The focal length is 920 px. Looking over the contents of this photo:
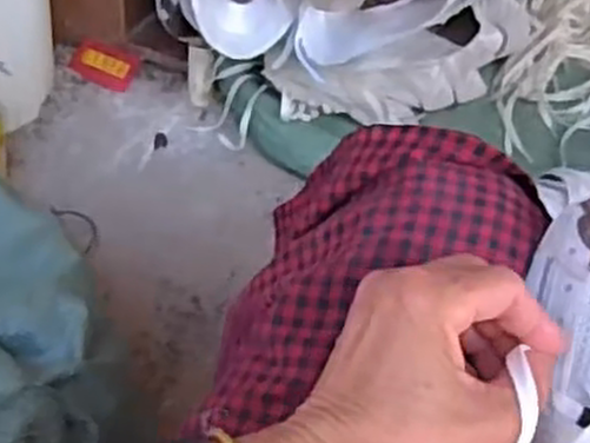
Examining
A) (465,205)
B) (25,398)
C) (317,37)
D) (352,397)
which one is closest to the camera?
(352,397)

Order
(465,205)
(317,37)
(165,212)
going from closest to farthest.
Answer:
1. (465,205)
2. (317,37)
3. (165,212)

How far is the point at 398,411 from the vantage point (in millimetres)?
341

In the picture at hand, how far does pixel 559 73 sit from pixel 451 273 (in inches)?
32.39

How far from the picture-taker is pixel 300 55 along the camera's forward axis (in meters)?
0.932

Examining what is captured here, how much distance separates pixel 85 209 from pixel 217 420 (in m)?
0.649

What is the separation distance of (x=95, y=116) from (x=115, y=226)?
0.552ft

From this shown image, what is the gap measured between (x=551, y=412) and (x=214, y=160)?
70.0 cm

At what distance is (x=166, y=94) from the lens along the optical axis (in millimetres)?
1116

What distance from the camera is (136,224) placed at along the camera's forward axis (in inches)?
40.10

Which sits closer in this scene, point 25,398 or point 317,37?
point 25,398

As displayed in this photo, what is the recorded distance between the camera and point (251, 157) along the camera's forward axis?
1.042 m

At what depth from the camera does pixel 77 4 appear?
1111mm

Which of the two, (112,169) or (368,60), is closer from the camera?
(368,60)

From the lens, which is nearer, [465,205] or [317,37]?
[465,205]

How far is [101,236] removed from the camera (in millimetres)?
1013

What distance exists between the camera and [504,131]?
1053mm

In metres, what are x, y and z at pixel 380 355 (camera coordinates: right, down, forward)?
(0.033, 0.051, 0.350)

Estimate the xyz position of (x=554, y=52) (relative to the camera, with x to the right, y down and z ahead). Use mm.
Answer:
(315, -206, 1145)

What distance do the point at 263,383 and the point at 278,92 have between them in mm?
635

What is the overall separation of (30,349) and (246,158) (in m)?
0.476

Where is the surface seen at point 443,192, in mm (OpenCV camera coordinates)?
(71, -14, 445)

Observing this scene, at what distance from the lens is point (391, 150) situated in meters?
0.469
